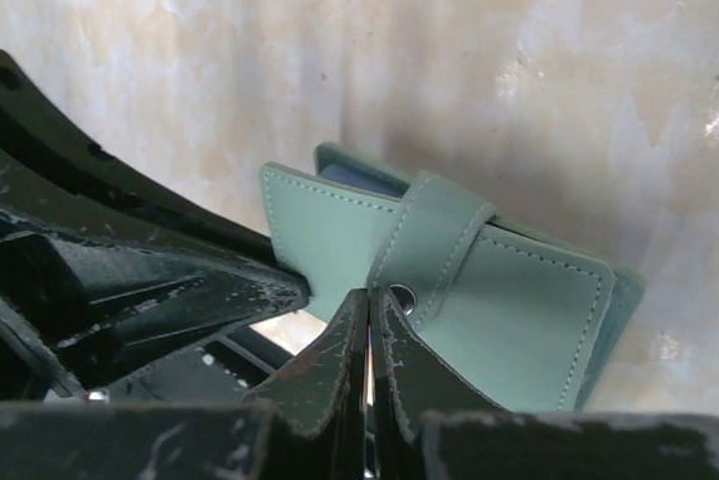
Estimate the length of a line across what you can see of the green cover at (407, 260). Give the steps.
True span ≈ 11.1 cm
Edges: (262, 190), (607, 356)
Span in pixels = sqrt((607 - 262)^2 + (356 - 190)^2) = 383 px
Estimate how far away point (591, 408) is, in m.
0.17
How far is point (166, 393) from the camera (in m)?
0.37
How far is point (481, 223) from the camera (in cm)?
14.0
